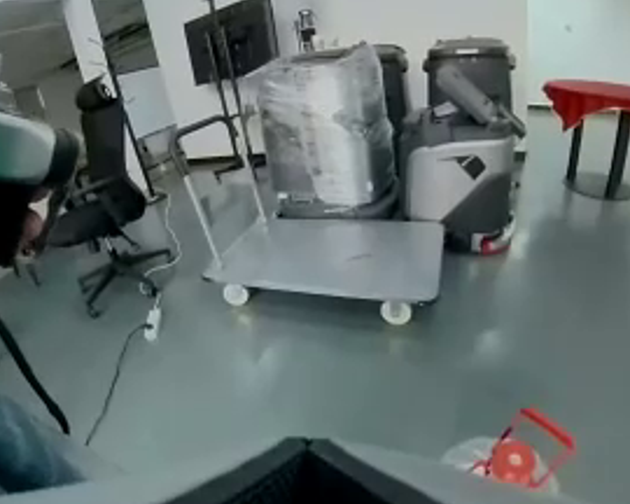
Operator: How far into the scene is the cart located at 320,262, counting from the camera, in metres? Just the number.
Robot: 1.592
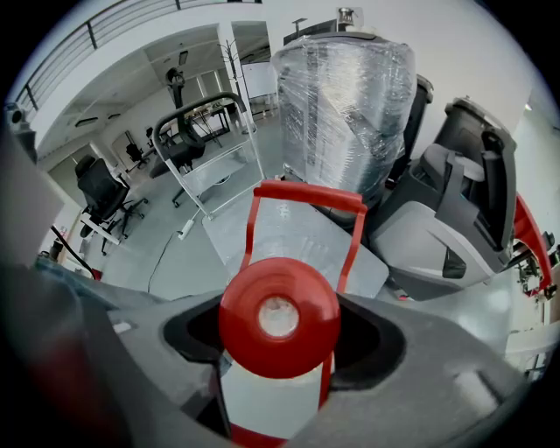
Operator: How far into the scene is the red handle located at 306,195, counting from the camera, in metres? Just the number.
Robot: 0.109
